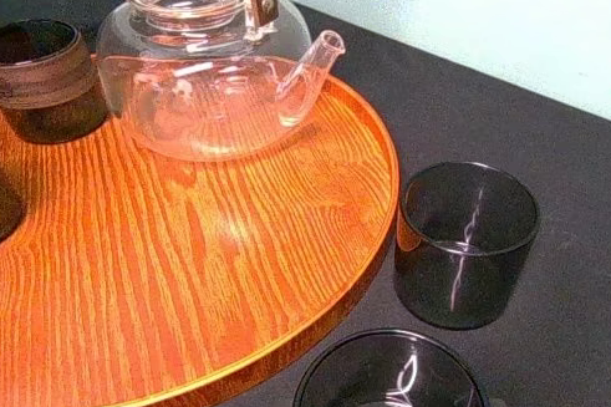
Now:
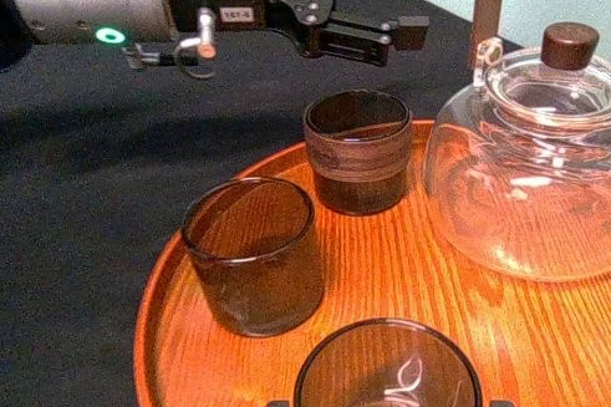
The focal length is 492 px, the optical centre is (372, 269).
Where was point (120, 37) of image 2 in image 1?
out of view
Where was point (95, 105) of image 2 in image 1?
out of view
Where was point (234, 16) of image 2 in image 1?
out of view
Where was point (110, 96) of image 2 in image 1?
out of view
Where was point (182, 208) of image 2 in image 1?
out of view
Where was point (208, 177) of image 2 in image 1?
out of view
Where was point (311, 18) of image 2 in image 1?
out of view
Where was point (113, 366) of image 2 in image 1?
out of view
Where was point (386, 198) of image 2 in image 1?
[86, 121]
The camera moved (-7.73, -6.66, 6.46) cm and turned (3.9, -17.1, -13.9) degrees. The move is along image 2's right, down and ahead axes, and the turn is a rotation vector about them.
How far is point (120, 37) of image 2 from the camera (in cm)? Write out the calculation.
In image 1: out of view, so can't triangulate
Depth by eye ≈ 28.9 cm
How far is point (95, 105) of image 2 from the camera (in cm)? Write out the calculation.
In image 1: out of view, so can't triangulate
Depth by eye ≈ 48.3 cm
